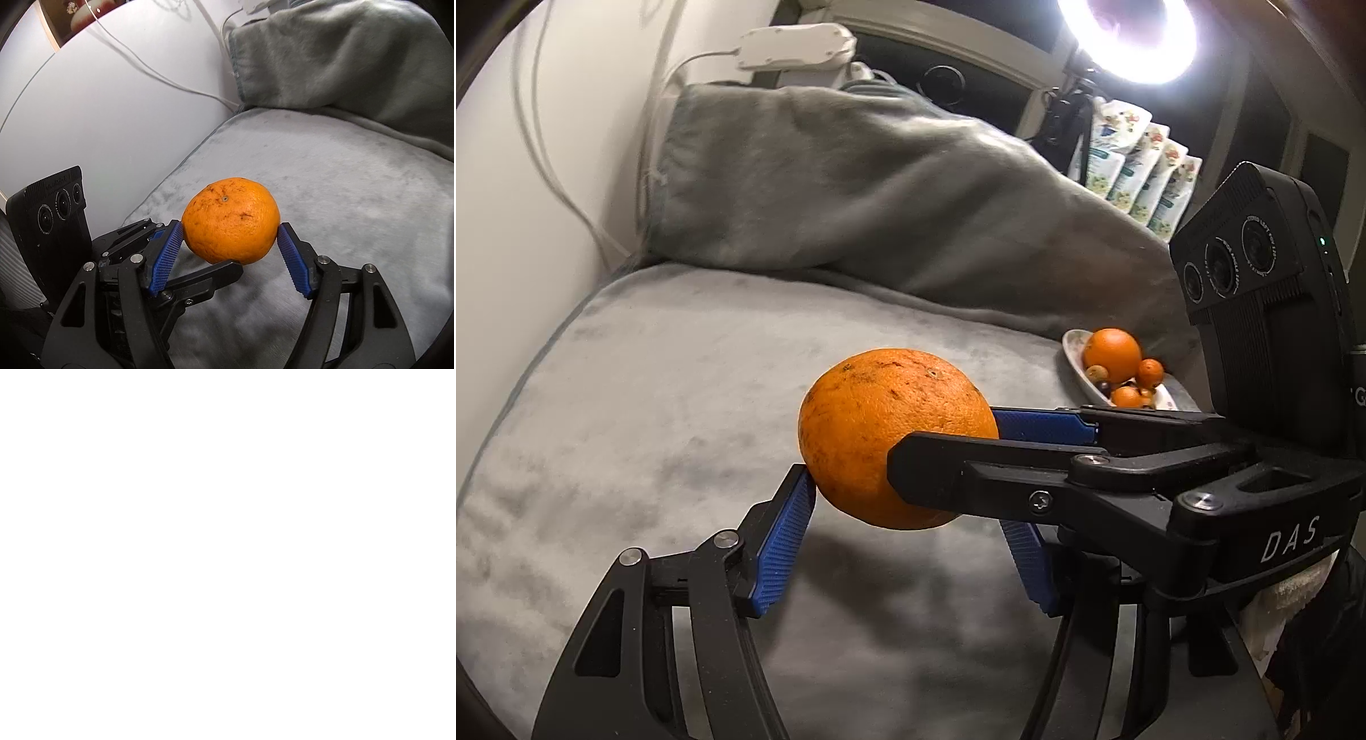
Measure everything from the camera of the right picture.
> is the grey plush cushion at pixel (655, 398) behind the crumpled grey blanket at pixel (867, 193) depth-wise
no
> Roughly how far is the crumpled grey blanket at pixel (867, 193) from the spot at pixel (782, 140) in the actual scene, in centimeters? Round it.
10cm
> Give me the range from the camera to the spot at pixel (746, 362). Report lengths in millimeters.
230mm
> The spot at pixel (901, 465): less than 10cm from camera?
yes
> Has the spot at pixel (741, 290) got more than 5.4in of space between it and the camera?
yes
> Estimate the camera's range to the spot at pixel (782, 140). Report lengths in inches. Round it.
10in
